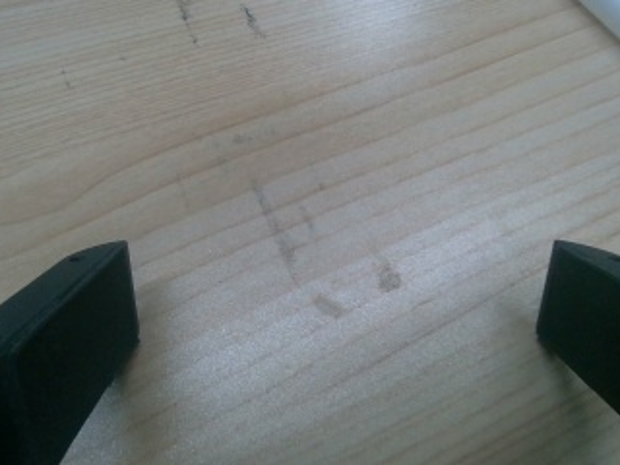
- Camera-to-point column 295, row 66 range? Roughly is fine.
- 14 cm
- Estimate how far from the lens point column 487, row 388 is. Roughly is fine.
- 10 cm
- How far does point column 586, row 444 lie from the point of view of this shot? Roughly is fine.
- 9 cm
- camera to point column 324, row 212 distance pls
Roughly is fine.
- 11 cm
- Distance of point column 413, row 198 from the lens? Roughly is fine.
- 12 cm
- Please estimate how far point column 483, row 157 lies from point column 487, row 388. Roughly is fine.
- 6 cm
